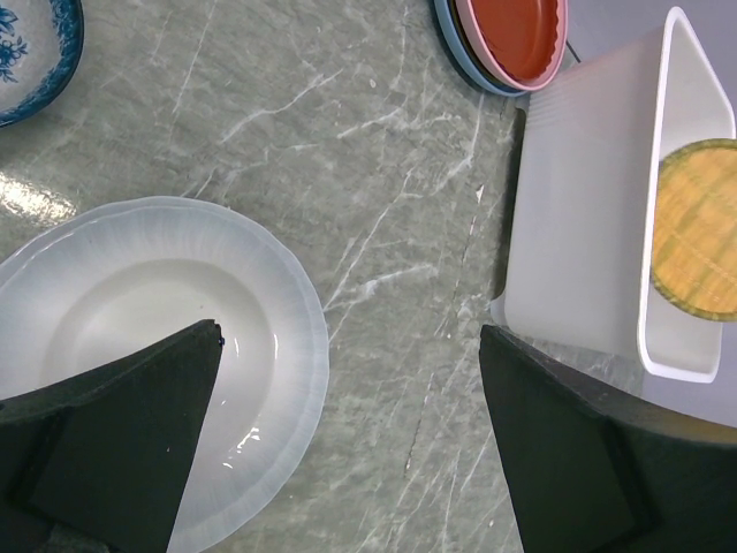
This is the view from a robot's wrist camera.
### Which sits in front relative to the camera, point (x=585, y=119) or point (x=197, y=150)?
point (x=197, y=150)

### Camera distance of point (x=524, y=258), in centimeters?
46.7

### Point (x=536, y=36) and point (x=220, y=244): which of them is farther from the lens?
point (x=536, y=36)

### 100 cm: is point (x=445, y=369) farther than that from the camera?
no

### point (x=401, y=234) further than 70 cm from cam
no

